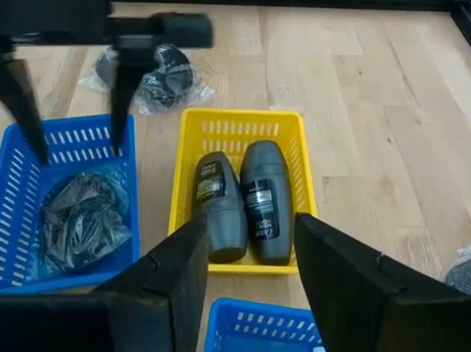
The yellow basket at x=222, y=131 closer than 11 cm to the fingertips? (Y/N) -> N
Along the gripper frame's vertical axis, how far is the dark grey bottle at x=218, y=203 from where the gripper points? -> down 6.5 cm
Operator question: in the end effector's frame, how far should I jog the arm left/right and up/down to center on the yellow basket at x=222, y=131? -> left 0.8 cm and down 2.2 cm
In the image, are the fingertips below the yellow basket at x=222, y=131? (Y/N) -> Y
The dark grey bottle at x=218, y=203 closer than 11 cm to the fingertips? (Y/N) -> N
